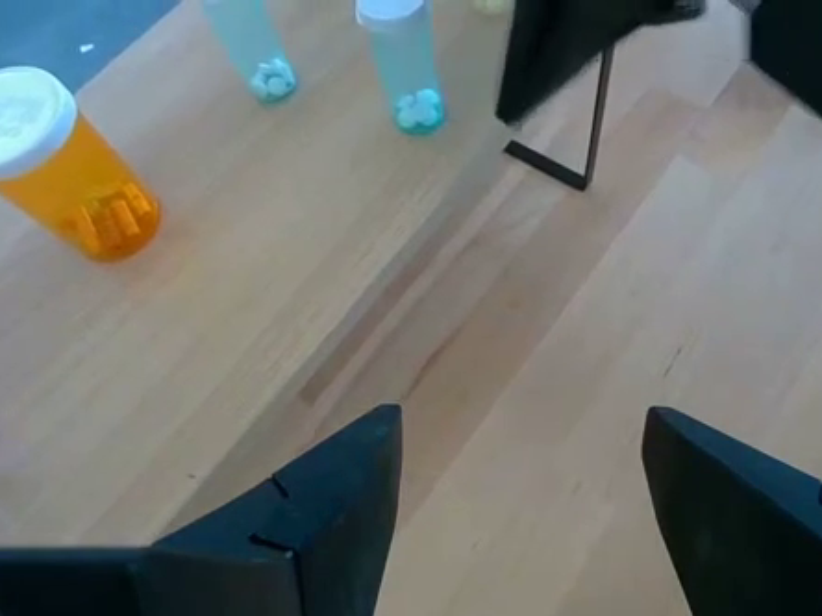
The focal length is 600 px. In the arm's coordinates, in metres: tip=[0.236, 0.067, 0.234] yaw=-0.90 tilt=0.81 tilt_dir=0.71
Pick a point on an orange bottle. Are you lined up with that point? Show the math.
Orange bottle: pixel (47, 167)
Spot straight below the gripper: (508, 569)
Gap right in the picture ≈ -0.163 m
Gap up in the picture ≈ 0.115 m
Picture right, in the arm's axes = (cos(yaw), sin(yaw)) = (cos(-0.90), sin(-0.90)) = (0.622, -0.783)
Picture up, in the arm's axes = (-sin(yaw), cos(yaw)) = (0.783, 0.622)
Move = gap right × picture right + gap up × picture up = -0.163 × (0.622, -0.783) + 0.115 × (0.783, 0.622) = (-0.011, 0.199) m
Goal = tip + move = (0.236, 0.067) + (-0.011, 0.199) = (0.225, 0.266) m
Distance to move = √((-0.011)² + 0.199²) = 0.199 m
Lined up (within 0.02 m)? 0.199 ≥ 0.02, so no
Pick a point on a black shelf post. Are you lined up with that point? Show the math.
Black shelf post: pixel (597, 123)
Spot straight below the gripper: (508, 569)
Gap right in the picture ≈ 0.060 m
Gap up in the picture ≈ 0.249 m
Picture right, in the arm's axes = (cos(yaw), sin(yaw)) = (cos(-0.90), sin(-0.90)) = (0.622, -0.783)
Picture up, in the arm's axes = (-sin(yaw), cos(yaw)) = (0.783, 0.622)
Move = gap right × picture right + gap up × picture up = 0.060 × (0.622, -0.783) + 0.249 × (0.783, 0.622) = (0.232, 0.108) m
Goal = tip + move = (0.236, 0.067) + (0.232, 0.108) = (0.468, 0.175) m
Distance to move = √(0.232² + 0.108²) = 0.256 m
Lined up (within 0.02 m)? 0.256 ≥ 0.02, so no
